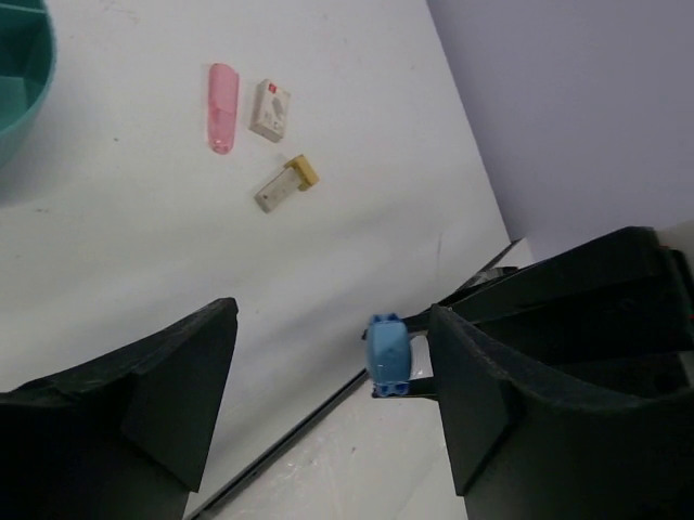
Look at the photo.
- The point at column 294, row 485 — depth? In millimetres, please.
- 368 mm
- The white block at column 269, row 109 — depth? In millimetres, please.
- 415 mm
- The point at column 88, row 114 — depth? In millimetres, please.
- 311 mm
- The point at column 667, row 358 — depth? In millimetres, please.
- 150 mm
- The point at column 203, row 256 — depth? In millimetres, please.
- 353 mm
- The point at column 409, row 54 — depth? In millimetres, please.
- 656 mm
